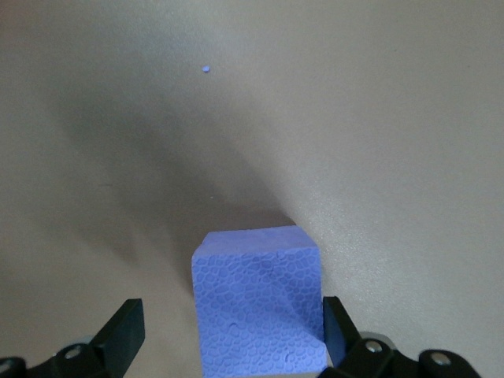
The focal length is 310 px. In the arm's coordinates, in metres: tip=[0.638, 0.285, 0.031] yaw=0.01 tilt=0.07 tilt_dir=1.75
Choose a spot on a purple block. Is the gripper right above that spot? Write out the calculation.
Purple block: at (257, 293)
Where the gripper would land: (233, 301)
Error right in the picture ≈ 0.013 m
Error up in the picture ≈ 0.013 m
Picture right, in the arm's axes = (cos(yaw), sin(yaw)) = (cos(0.01), sin(0.01)) = (1.000, 0.010)
Picture up, in the arm's axes = (-sin(yaw), cos(yaw)) = (-0.010, 1.000)
Move = error right × picture right + error up × picture up = 0.013 × (1.000, 0.010) + 0.013 × (-0.010, 1.000) = (0.013, 0.013) m
New position = tip + move = (0.638, 0.285) + (0.013, 0.013) = (0.651, 0.298) m
Distance to move = √(0.013² + 0.013²) = 0.018 m
Lined up (within 0.02 m)? 0.018 < 0.02, so yes
